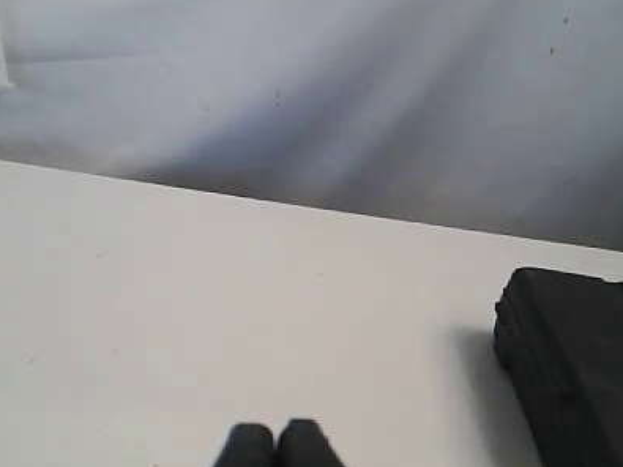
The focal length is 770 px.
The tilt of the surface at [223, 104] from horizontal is 86 deg.
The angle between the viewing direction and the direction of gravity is 65 deg.
